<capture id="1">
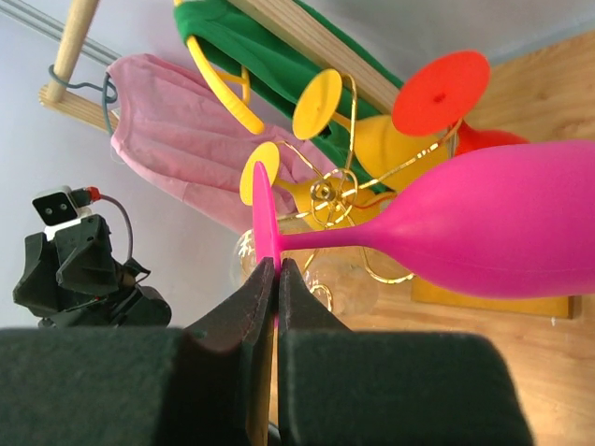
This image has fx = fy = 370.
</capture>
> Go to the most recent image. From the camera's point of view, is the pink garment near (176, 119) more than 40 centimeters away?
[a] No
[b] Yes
[b]
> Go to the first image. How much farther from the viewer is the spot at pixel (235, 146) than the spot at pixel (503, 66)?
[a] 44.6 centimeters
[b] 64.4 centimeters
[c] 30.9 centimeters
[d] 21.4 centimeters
[d]
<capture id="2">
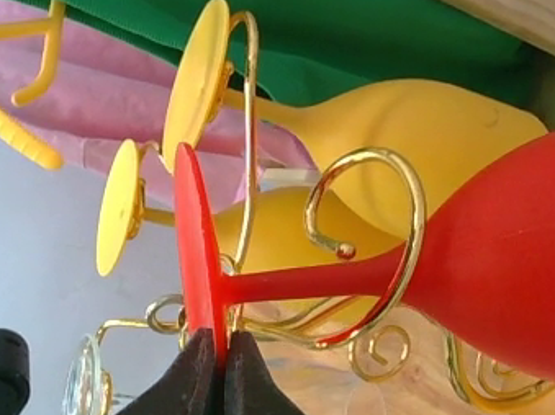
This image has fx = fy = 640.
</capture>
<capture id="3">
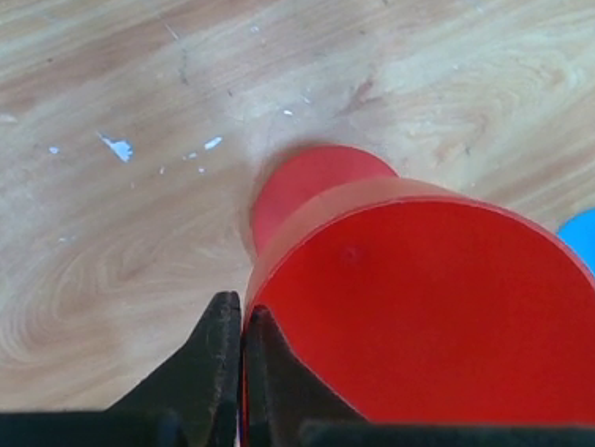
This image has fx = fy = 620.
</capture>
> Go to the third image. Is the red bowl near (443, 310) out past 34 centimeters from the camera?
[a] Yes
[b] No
[b]
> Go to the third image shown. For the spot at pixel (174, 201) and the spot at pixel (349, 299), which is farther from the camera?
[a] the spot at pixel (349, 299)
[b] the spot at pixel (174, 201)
[b]
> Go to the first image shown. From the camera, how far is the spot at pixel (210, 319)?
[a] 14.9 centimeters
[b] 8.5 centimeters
[b]
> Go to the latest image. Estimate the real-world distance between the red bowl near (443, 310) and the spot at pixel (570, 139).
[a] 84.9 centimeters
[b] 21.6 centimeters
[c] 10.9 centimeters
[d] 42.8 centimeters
[b]
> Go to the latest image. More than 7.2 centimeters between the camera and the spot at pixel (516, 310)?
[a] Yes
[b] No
[a]
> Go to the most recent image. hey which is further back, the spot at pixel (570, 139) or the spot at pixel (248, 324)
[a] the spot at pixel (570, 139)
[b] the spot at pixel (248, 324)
[a]
